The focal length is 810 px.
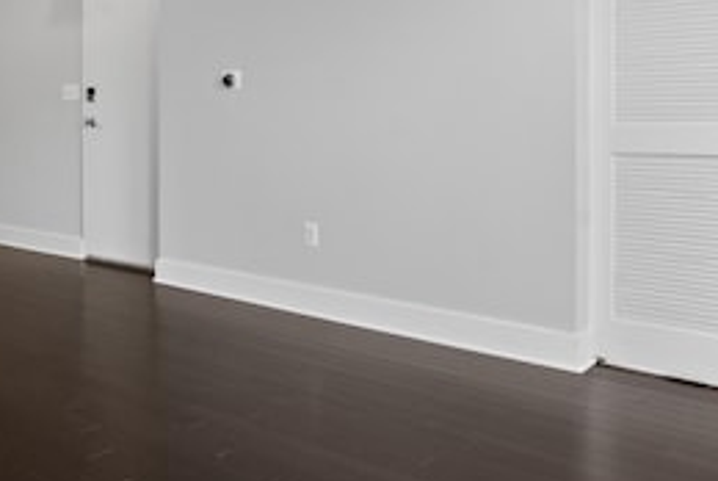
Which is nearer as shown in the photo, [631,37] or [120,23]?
[631,37]

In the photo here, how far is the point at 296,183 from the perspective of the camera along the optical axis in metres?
4.72

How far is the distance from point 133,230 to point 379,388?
9.72 feet

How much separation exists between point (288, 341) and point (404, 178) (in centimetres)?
102

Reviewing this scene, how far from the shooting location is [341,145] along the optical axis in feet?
14.8

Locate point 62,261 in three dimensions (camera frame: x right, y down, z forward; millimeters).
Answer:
(-2296, 178, 6048)

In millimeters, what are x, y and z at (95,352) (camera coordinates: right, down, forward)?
(-1227, 526, 3700)

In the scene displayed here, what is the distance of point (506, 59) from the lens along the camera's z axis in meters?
3.97

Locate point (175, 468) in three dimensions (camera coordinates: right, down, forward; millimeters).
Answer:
(-579, 703, 2563)

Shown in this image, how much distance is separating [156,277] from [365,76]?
2117mm

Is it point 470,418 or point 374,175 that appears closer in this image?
point 470,418

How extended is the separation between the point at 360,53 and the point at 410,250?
41.9 inches

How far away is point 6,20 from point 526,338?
5090mm

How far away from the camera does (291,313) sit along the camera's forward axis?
4730 mm

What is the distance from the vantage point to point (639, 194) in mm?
3939

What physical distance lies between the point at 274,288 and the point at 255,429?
1951 mm

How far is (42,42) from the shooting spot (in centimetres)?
628

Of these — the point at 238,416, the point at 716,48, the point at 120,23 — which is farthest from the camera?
the point at 120,23

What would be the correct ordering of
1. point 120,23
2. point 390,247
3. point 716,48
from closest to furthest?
point 716,48
point 390,247
point 120,23

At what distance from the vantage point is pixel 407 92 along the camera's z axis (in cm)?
426

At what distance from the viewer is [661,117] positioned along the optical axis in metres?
3.84

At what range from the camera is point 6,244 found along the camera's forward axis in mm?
6727

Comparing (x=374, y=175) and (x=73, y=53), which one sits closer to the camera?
(x=374, y=175)
